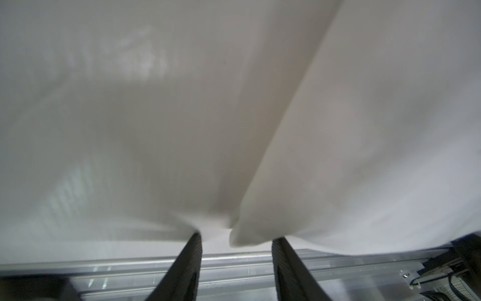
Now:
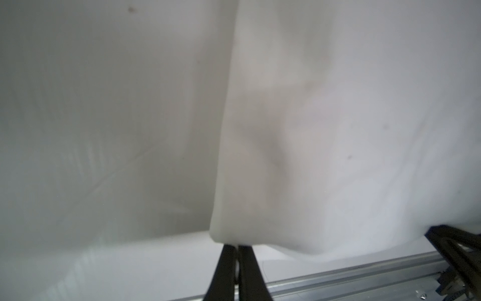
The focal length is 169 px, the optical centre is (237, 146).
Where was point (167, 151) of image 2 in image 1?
[197, 37]
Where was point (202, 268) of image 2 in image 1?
[211, 230]
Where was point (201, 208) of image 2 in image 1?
[229, 159]
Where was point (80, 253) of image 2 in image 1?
[40, 196]
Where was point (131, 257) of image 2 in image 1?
[119, 209]
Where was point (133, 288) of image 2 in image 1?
[122, 242]
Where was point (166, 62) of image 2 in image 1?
out of view
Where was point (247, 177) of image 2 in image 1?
[311, 123]
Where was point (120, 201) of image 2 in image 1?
[100, 124]
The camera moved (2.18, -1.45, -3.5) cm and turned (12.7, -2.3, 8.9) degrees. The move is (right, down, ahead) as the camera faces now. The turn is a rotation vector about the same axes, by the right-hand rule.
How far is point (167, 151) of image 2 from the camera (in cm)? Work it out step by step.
Match in image 1: (197, 37)
Lens distortion: small, but non-square pixels can throw off triangulation
Depth ≈ 7.7 cm
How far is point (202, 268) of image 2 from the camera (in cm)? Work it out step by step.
Match in image 1: (211, 230)
Lens distortion: small, but non-square pixels can throw off triangulation
Depth ≈ 11.7 cm
